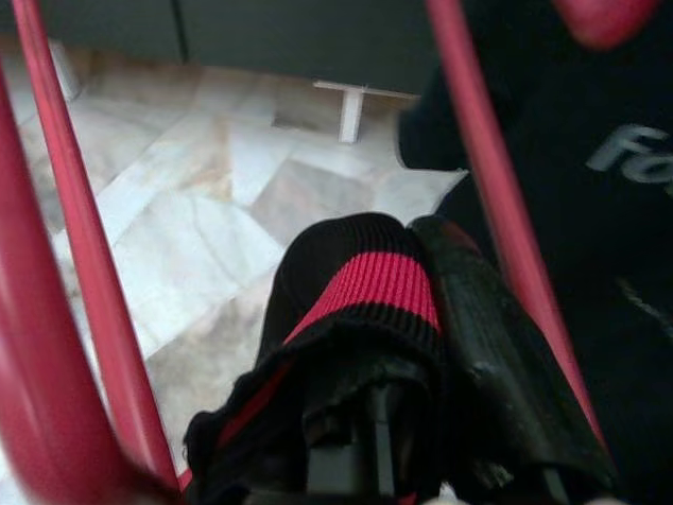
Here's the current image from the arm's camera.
[request] Estimate the distance that separates the point at (178, 183) and the red-striped cuff at (368, 290).
[reply] Best guess: 99.7cm.
[request] Who's farther from the camera here, the point at (354, 274) or the point at (116, 39)?
[reply] The point at (116, 39), it's more distant.
[request] Tell me the distance between the point at (207, 213) and the point at (116, 39).
[reply] Straight line: 39.1cm.
[request] need distance the point at (184, 59) to the point at (218, 418)
[reply] Somewhere around 96.1cm.
[request] Depth estimate for the red-striped cuff at (368, 290), please.
[reply] The red-striped cuff at (368, 290) sits about 6.3cm away.
[request] depth of the point at (178, 183)
[reply] 97.8cm from the camera.
[request] Report the point-to-point distance between the point at (354, 274) and the point at (574, 476).
[reply] Straight line: 4.4cm.
[request] Tell me: the point at (184, 59) or the point at (218, 418), which is nearer the camera?
[reply] The closer one is the point at (218, 418).
